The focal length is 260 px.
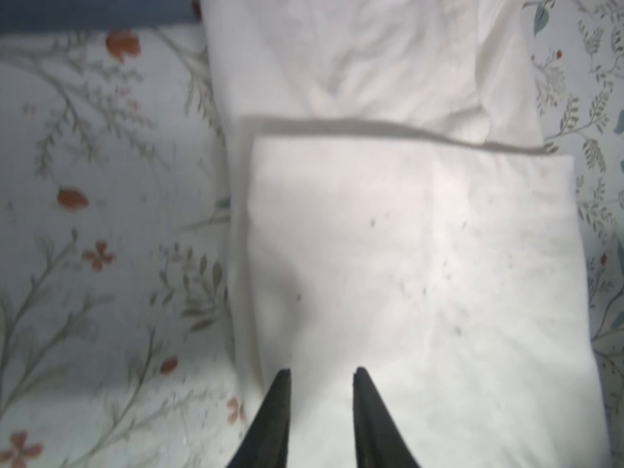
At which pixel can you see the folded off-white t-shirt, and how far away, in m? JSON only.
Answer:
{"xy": [413, 264], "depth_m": 0.133}

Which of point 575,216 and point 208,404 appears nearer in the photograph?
point 208,404

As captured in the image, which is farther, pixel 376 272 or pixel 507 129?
pixel 507 129

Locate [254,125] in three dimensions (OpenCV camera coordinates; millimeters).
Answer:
(-27, -47, 123)

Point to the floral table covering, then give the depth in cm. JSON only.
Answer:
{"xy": [68, 203], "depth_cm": 12.1}

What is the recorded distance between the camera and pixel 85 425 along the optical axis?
4.49 inches

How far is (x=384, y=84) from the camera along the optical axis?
0.150 m

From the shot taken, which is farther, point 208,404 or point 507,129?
point 507,129

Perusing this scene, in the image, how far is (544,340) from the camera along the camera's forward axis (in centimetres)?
16.1

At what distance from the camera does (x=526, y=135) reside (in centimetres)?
17.7

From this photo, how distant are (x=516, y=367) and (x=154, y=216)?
0.219 meters

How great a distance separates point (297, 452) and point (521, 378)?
0.141 metres

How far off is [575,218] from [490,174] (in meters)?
0.080

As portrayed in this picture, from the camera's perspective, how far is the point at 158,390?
0.122m

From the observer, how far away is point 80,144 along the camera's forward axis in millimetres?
124

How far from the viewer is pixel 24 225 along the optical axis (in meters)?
0.116

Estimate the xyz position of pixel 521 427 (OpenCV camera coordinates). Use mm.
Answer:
(126, 109, 153)

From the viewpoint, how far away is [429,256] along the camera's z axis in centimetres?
13.7

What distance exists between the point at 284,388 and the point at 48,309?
0.109 meters
